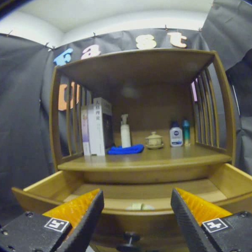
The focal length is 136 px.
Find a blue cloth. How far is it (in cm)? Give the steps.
Location: (126, 150)
Edges: (107, 151), (143, 148)
Apparent size = sqrt((143 - 107)^2 + (151 - 148)^2) = 36 px
Physical size ≈ 15.6 cm
Depth = focal length * physical size / apparent size = 136 * 15.6 / 36 = 58.9 cm
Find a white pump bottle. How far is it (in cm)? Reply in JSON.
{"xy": [125, 131], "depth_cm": 63.0}
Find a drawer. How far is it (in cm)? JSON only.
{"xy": [144, 194], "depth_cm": 37.2}
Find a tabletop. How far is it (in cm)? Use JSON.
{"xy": [161, 157], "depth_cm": 45.8}
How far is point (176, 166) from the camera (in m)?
0.347
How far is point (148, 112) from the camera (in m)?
0.664
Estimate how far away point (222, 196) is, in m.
0.291
